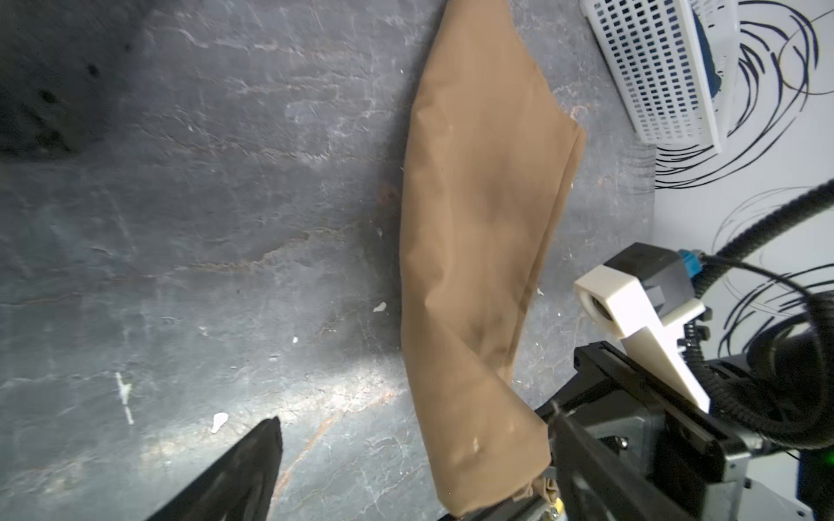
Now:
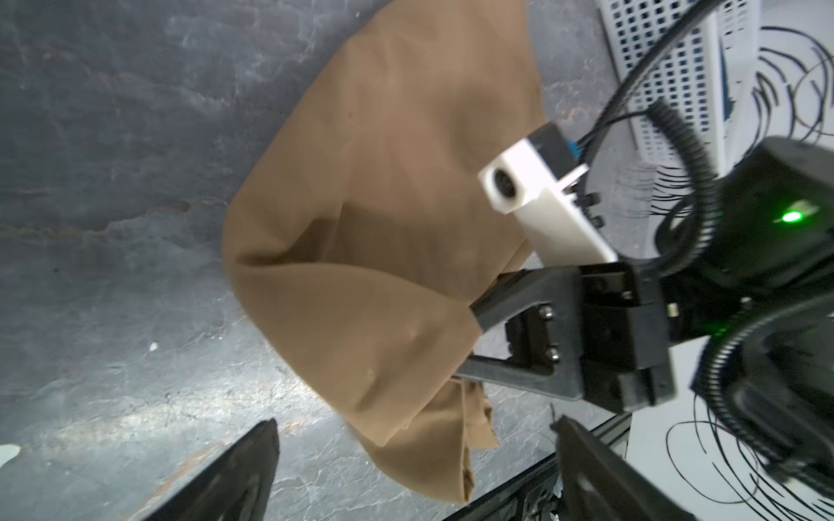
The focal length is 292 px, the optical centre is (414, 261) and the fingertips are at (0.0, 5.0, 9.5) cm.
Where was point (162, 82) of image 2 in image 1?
[286, 151]
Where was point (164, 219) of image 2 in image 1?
[294, 247]
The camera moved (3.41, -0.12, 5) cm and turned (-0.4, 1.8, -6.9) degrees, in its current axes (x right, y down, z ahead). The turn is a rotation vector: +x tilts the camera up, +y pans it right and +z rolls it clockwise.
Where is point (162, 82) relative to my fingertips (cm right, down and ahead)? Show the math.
Same point in image 1: (286, 151)
Lens distortion: small
Corrected for the turn = (286, 151) rotated by (0.4, -1.8, 6.9) degrees = (289, 132)
Disparity in x = 289 - 162 = 127 px
Pixels from centre = 289 - 414 = -125 px
Depth = (focal length * move right - pixels from centre * move ahead) / disparity = (292 * 3.41 - (-125) * 5) / 127 = (995.72 - (-625)) / 127 = 1620.72 / 127 = 12.8 cm
Right of the camera ~ -11.1 cm
Down from the camera ~ -7.4 cm
From the fingertips = (right, down, depth) - fingertips = (-11.1, -7.4, 12.8) - (0.0, 5.0, 9.5) = (-11.1, -12.4, 3.3) cm
Between the fingers? no
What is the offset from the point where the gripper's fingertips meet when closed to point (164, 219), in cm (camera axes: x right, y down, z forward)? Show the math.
Same point in image 1: (294, 247)
Lens distortion: small
Corrected for the turn = (294, 247) rotated by (0.4, -1.8, 6.9) degrees = (286, 230)
Disparity in x = 286 - 164 = 122 px
Pixels from centre = 286 - 414 = -128 px
Depth = (focal length * move right - pixels from centre * move ahead) / disparity = (292 * 3.41 - (-128) * 5) / 122 = (995.72 - (-640)) / 122 = 1635.72 / 122 = 13.4 cm
Right of the camera = (x - centre x) * depth / focal length = (164 - 414) * 13.4 / 292 = -11.5 cm
Down from the camera = (y - centre y) * depth / focal length = (219 - 261) * 13.4 / 292 = -1.9 cm
From the fingertips = (right, down, depth) - fingertips = (-11.5, -1.9, 13.4) - (0.0, 5.0, 9.5) = (-11.5, -6.9, 3.9) cm
Between the fingers? no
